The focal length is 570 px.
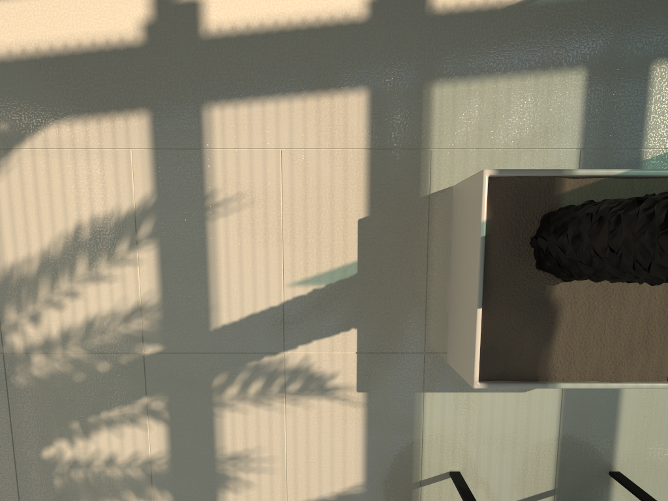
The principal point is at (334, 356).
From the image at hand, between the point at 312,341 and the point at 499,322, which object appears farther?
the point at 312,341

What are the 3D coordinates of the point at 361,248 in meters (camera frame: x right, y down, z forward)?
(0.16, -0.61, 3.21)

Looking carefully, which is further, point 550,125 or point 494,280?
point 550,125

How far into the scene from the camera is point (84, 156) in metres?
3.12

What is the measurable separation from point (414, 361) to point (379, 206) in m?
0.90

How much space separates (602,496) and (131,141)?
11.3 feet

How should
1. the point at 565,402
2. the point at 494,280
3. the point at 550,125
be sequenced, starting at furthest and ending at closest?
1. the point at 565,402
2. the point at 550,125
3. the point at 494,280

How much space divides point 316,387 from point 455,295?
0.96m

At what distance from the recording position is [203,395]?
11.1ft

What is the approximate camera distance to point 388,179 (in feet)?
10.3

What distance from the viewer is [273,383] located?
11.0 ft

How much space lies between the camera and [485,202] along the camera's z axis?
2541 millimetres

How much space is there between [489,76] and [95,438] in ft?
9.96

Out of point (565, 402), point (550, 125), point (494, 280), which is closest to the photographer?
point (494, 280)

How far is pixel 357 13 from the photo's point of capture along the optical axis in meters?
2.99

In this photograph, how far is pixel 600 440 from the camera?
11.2 feet

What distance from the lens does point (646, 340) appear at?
106 inches

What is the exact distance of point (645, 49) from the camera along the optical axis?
3022 mm

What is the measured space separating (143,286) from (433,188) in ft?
5.66

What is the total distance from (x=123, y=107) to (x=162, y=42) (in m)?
0.40

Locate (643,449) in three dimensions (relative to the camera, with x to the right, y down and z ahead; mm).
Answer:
(1867, 564, 3430)

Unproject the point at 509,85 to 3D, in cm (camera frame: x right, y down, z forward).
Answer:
(94, -145, 306)

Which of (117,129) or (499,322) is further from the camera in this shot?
(117,129)
